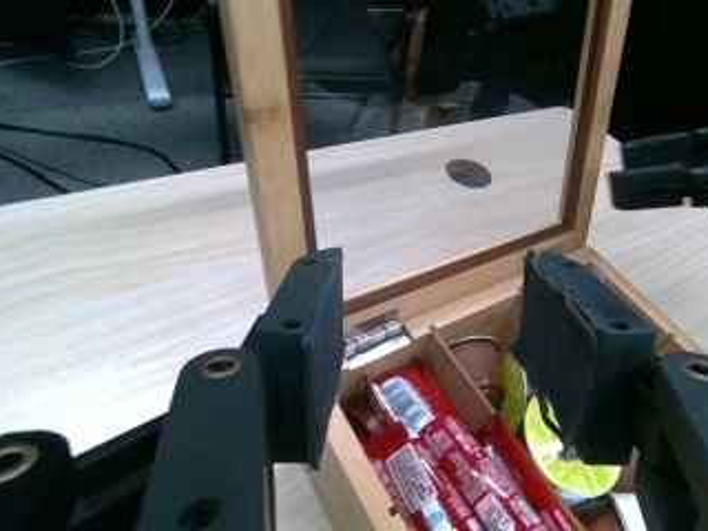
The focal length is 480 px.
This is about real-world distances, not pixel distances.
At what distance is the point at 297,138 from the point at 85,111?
1.609 metres

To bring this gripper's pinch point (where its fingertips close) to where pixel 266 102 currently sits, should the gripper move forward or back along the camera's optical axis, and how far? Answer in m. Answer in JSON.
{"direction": "forward", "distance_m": 0.068}

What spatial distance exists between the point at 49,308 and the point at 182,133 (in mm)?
1304

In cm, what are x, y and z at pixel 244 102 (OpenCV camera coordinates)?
(-3.9, -5.9, 17.8)

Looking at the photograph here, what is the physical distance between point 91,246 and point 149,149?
118.9 centimetres

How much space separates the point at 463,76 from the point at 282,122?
103mm

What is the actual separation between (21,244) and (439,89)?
31.6 centimetres

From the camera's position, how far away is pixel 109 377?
0.302 m

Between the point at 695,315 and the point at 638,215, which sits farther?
the point at 638,215

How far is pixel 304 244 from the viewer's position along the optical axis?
21.5 centimetres

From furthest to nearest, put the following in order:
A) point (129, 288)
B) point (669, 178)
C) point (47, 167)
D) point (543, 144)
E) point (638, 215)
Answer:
1. point (47, 167)
2. point (638, 215)
3. point (129, 288)
4. point (543, 144)
5. point (669, 178)

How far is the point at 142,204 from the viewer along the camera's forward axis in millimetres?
406

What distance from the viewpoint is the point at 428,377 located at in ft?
0.838

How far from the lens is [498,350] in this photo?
284 millimetres

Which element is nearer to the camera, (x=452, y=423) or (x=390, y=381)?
(x=452, y=423)

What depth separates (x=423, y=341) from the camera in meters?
0.263

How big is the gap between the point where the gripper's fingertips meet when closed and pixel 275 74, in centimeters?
11.1

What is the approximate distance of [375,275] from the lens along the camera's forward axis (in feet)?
0.828

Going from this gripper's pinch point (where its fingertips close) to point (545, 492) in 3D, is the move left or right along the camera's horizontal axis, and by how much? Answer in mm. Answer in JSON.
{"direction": "right", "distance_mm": 65}

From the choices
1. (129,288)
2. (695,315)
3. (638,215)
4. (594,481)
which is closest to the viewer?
(594,481)

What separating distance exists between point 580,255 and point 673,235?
234mm

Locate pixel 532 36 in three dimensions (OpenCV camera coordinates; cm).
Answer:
(9.6, -12.3, 25.0)

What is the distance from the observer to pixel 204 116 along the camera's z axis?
1.600 m

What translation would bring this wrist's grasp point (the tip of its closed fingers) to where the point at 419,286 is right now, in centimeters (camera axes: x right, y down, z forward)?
(1.7, 0.4, 15.2)

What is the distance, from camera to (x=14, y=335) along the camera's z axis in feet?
1.029

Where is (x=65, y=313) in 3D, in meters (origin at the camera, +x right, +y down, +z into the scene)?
(-0.187, 0.031, 0.328)

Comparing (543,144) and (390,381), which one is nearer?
(390,381)
